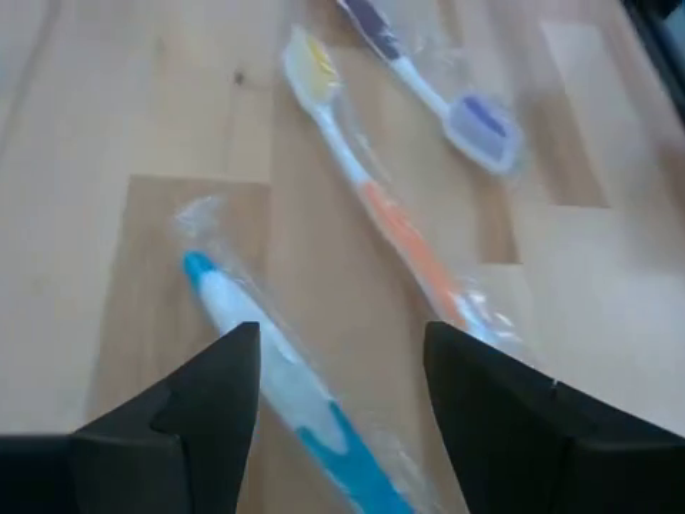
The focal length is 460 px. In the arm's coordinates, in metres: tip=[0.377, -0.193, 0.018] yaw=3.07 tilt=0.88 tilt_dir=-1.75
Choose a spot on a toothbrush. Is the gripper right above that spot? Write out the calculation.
Toothbrush: at (297, 394)
Going straight down, the gripper lands at: (331, 373)
Gap right in the picture ≈ -0.009 m
Gap up in the picture ≈ -0.008 m
Picture right, in the arm's axes = (cos(yaw), sin(yaw)) = (cos(3.07), sin(3.07)) = (-0.997, 0.072)
Picture up, in the arm's axes = (-sin(yaw), cos(yaw)) = (-0.072, -0.997)
Move = gap right × picture right + gap up × picture up = -0.009 × (-0.997, 0.072) + (-0.008) × (-0.072, -0.997) = (0.010, 0.007) m
Goal = tip + move = (0.377, -0.193) + (0.010, 0.007) = (0.387, -0.186) m
Distance to move = √(0.010² + 0.007²) = 0.012 m
Lined up (within 0.02 m)? 0.012 < 0.02, so yes
